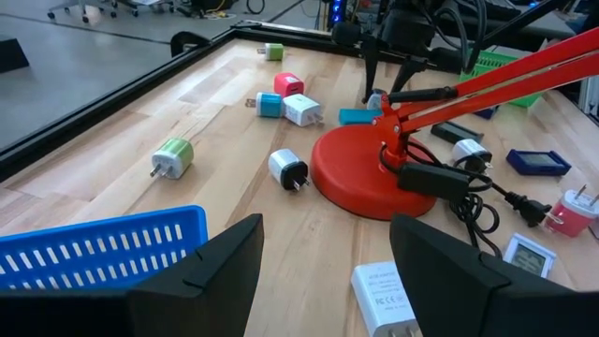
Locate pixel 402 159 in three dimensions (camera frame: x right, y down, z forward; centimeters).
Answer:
(9.9, -1.1, 29.8)

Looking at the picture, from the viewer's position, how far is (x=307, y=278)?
0.24 m

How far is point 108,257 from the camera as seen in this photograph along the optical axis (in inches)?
8.20

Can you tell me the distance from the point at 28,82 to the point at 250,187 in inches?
110.30

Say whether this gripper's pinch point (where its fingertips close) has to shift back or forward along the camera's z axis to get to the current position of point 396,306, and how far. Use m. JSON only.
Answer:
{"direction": "forward", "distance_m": 0.099}

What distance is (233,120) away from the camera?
42.7 cm

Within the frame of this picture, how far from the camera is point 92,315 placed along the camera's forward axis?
0.115ft

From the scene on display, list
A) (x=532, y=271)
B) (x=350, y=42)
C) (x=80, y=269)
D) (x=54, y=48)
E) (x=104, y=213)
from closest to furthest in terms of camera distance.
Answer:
1. (x=80, y=269)
2. (x=532, y=271)
3. (x=104, y=213)
4. (x=350, y=42)
5. (x=54, y=48)

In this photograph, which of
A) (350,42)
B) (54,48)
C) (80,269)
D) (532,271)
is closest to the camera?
(80,269)

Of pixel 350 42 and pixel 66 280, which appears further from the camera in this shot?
pixel 350 42

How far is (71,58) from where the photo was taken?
2.59m

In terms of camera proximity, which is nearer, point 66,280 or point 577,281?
point 66,280

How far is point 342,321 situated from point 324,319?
0.50 inches

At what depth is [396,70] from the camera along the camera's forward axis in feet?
2.08

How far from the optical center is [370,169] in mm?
314

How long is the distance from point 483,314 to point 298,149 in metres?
0.33

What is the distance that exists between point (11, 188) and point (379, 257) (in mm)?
352

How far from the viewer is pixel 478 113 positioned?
0.49m

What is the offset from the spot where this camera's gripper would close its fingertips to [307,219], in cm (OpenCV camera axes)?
(-0.5, 2.7, 18.0)

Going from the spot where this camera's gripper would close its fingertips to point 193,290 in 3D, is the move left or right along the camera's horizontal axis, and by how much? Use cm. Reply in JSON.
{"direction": "left", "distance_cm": 3.0}

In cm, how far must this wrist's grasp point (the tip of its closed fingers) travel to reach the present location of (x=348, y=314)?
14.1

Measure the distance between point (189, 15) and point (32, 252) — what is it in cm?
437.2

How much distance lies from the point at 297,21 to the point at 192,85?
11.391 feet

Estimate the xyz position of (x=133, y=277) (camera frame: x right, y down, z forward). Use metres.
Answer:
(-0.123, 0.077, 0.218)

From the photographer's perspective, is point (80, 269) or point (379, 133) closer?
point (80, 269)

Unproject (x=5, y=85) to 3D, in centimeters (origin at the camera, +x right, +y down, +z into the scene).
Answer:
(-211.8, -60.9, 214.2)

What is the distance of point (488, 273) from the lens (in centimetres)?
6.3
